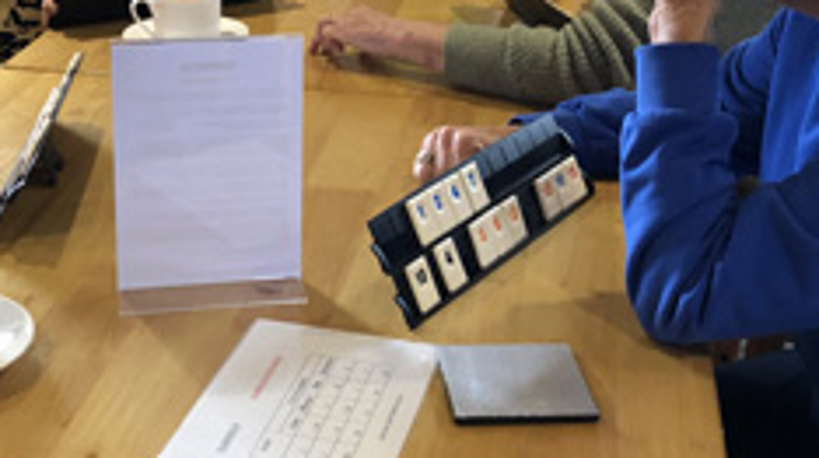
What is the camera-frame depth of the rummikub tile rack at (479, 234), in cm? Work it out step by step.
Edges: (387, 276), (571, 146)
Real span across the view ≈ 20.7 cm
Apparent span = √((571 − 387)² + (276 − 146)²) = 225 px
Focal length ≈ 1330 px
Depth = focal length × real span / apparent span = 1330 × 20.7 / 225 = 122.4 cm
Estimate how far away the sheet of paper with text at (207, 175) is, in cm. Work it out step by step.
Edges: (207, 39), (207, 309)
Real span across the view ≈ 22.7 cm
Apparent span = 309 − 39 = 270 px
Depth = focal length × real span / apparent span = 1330 × 22.7 / 270 = 111.8 cm
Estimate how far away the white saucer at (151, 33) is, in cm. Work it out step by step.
Edges: (123, 30), (248, 27)
Real span across the view ≈ 18.0 cm
Apparent span = √((248 − 123)² + (30 − 27)²) = 125 px
Depth = focal length × real span / apparent span = 1330 × 18.0 / 125 = 191.5 cm
